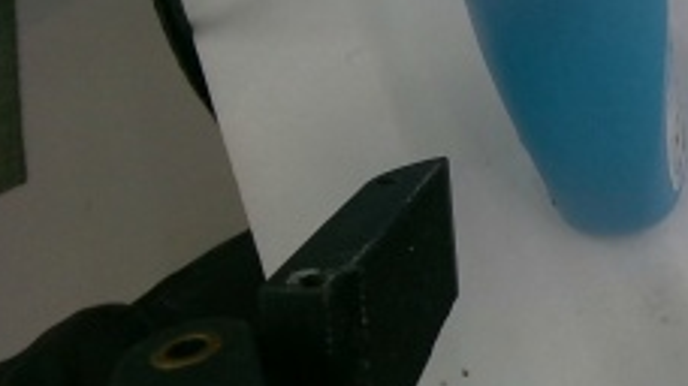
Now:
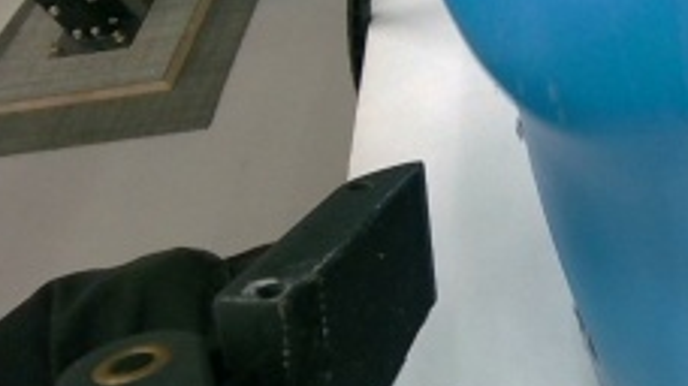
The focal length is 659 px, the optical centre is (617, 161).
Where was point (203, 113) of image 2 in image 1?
[12, 167]
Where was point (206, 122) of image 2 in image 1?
[21, 175]
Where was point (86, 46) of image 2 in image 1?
out of view
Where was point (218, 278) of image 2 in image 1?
[138, 323]
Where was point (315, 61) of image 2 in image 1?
[120, 73]
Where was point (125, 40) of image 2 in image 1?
out of view
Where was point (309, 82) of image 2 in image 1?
[124, 98]
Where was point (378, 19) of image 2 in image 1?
[199, 23]
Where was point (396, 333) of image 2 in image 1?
on the gripper
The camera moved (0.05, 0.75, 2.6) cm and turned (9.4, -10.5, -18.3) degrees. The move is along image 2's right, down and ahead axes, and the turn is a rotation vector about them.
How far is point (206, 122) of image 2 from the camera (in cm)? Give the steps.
In image 1: (21, 175)
Lens distortion: too large to triangulate
Depth: about 114.0 cm
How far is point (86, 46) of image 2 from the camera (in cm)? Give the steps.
In image 1: out of view, so can't triangulate
Depth: about 126.4 cm
